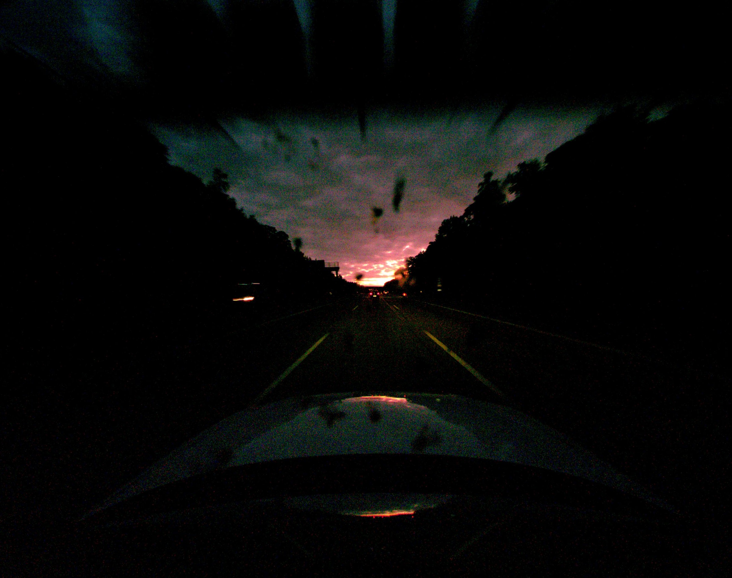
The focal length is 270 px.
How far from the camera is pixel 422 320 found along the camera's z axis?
1262 cm

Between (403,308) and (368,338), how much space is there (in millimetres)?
13431

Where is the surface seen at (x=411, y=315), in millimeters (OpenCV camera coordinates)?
(2236, 1563, 15318)

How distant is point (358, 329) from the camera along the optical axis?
10.3 meters

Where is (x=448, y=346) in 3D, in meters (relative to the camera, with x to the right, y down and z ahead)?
(1.98, 1.50, 7.00)

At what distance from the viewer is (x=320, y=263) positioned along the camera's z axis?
56353mm

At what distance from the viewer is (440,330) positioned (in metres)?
9.64

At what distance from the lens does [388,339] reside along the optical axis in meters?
8.21

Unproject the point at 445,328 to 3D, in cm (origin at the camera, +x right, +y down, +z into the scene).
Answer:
(273, 150, 1006)

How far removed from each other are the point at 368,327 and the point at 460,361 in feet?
18.4

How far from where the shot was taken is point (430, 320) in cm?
1270

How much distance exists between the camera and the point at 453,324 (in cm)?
1102

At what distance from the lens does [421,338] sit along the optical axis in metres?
8.27

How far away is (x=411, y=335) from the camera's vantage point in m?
8.79
